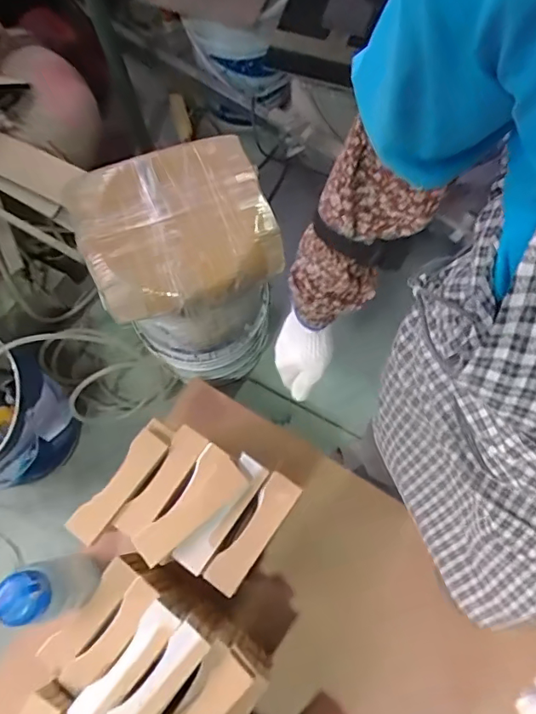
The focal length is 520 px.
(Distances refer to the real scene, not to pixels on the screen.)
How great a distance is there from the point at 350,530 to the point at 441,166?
0.813m

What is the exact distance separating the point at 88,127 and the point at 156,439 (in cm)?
78.3

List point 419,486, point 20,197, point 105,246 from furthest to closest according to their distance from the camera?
point 20,197 → point 105,246 → point 419,486

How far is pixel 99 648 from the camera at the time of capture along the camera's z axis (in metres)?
0.818

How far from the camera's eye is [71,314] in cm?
122.1

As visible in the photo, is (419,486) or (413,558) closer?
(419,486)

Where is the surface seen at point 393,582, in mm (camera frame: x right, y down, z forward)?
(249, 448, 1024)

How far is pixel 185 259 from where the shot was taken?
0.791 metres

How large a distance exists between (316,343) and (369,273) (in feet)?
0.368

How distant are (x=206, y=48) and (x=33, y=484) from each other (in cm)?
104.9

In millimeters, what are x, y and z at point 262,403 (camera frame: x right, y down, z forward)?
(-13, 110, 1230)

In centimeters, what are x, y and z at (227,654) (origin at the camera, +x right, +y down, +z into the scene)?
(-6.0, 44.3, 77.0)

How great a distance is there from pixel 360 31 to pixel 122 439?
101.5 cm

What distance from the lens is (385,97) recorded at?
1.065ft

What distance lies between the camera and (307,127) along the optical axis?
1.190 metres

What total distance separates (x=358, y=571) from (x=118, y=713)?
0.499m

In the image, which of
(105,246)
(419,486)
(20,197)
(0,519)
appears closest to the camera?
(419,486)

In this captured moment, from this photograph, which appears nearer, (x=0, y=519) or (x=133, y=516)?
(x=133, y=516)

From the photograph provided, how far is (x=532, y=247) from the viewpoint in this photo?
249mm

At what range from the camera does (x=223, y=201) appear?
0.813 metres

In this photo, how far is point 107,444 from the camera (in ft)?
3.913

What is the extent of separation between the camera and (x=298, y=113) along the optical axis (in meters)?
1.172

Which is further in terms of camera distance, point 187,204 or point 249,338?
point 249,338
